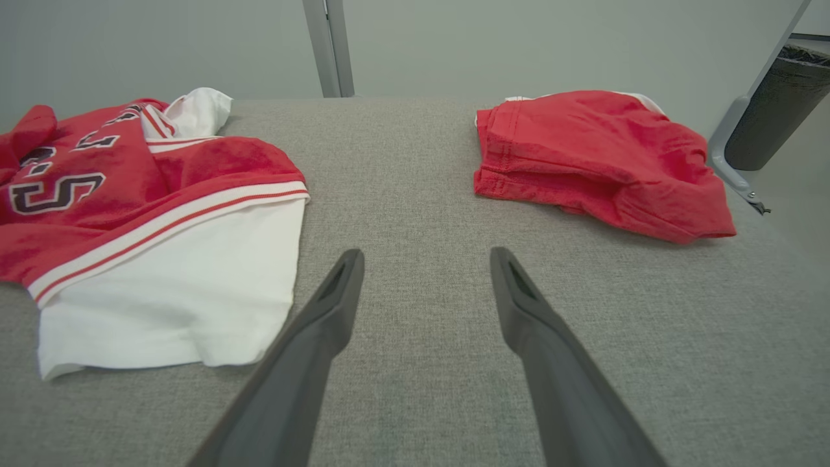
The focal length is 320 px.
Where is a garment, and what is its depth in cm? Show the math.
Pixel: (586, 151)
Edges: (476, 124), (722, 184)
Span in pixels = √((722 - 476)² + (184 - 124)²) = 253 px
Real span ≈ 17.2 cm
Distance from the camera = focal length · real span / span in pixels = 320 · 17.2 / 253 = 21.8 cm
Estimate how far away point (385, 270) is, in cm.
18.5
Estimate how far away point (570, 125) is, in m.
0.230
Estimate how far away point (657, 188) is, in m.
0.179
